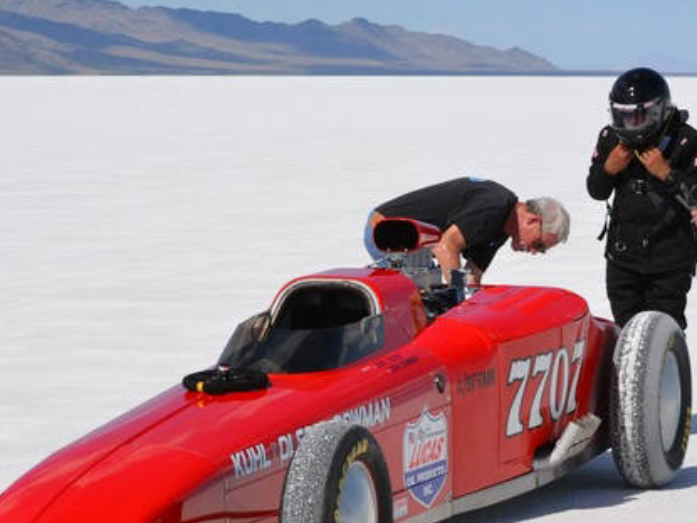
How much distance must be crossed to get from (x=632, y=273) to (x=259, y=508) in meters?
4.38

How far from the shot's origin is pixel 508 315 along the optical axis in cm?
1006

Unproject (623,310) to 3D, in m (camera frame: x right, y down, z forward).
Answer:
(1.63, 0.29, 11.80)

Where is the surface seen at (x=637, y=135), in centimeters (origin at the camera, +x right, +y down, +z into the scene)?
(164, -71, 1134)

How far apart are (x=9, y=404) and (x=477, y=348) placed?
188 inches

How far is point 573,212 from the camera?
2961cm

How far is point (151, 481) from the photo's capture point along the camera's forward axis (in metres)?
7.61

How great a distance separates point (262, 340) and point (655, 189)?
3467 millimetres

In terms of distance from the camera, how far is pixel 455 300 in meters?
10.4

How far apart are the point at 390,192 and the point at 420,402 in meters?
24.5

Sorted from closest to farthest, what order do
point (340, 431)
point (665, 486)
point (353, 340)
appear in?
point (340, 431), point (353, 340), point (665, 486)

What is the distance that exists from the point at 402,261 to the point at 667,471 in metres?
1.80

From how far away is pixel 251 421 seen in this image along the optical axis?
8134 millimetres

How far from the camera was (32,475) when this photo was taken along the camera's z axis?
800 centimetres

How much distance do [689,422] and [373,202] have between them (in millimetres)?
20743

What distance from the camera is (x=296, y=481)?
7285 millimetres

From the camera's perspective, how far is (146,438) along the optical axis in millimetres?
8020

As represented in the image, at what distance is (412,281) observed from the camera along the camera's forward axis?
9568 mm

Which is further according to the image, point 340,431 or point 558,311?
point 558,311

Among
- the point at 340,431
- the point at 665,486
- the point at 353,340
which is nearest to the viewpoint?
the point at 340,431

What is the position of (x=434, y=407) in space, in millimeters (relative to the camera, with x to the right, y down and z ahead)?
(387, 661, 9039)

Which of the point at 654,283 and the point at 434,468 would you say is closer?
the point at 434,468

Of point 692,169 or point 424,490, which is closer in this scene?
point 424,490
